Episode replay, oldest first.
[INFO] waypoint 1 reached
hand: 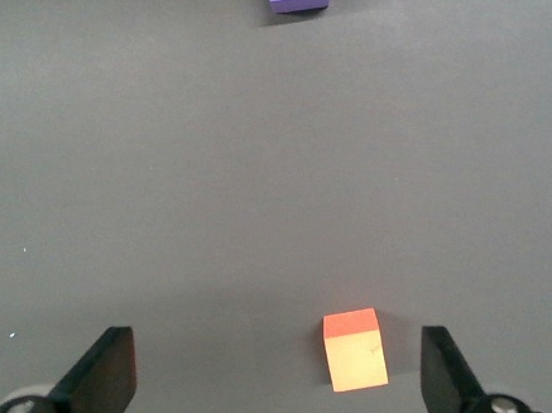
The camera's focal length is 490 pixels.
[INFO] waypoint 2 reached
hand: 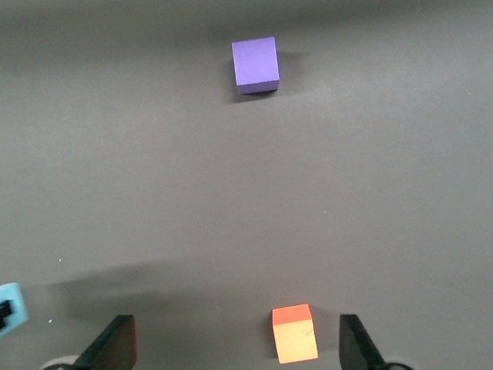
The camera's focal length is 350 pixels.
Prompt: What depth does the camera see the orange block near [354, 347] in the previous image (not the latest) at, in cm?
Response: Depth: 52.9 centimeters.

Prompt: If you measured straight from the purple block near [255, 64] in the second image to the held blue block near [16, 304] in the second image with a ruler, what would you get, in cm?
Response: approx 47.4 centimeters

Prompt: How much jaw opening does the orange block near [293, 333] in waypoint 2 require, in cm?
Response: Roughly 6.3 centimeters.

